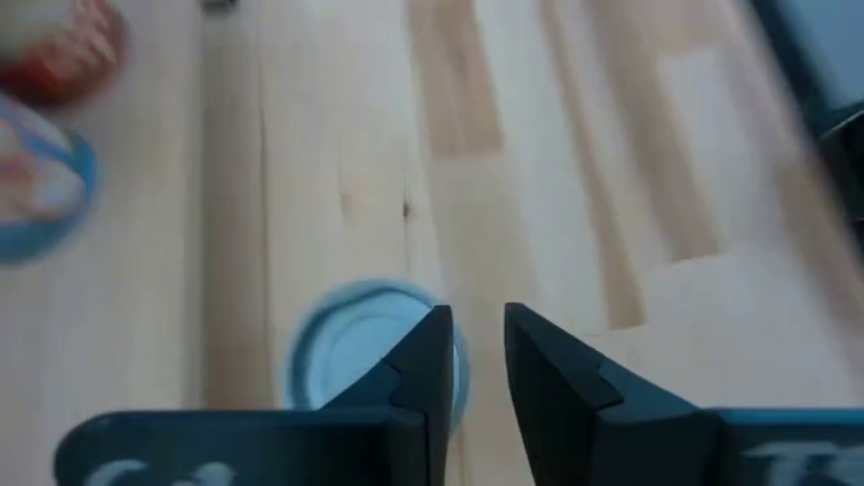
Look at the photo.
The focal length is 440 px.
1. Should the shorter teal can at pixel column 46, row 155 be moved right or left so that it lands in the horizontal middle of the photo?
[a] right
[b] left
a
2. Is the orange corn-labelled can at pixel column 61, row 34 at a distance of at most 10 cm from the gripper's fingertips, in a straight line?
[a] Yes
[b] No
b
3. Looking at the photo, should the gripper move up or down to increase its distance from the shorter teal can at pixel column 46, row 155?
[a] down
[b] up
a
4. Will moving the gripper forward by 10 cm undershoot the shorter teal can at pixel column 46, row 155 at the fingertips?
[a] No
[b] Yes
a
